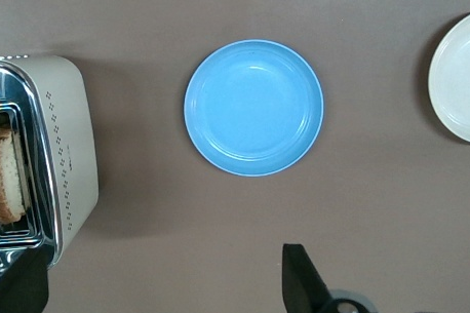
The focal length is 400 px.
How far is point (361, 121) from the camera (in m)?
0.593
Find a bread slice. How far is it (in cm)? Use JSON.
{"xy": [0, 170], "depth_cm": 39.3}
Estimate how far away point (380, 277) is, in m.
0.628
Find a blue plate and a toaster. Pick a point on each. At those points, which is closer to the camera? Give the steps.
Blue plate: at (253, 101), depth ≈ 58.4 cm
Toaster: at (30, 93), depth ≈ 41.5 cm
Compare the depths: 41.5 < 58.4
Closer: toaster
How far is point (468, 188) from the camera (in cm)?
60.3
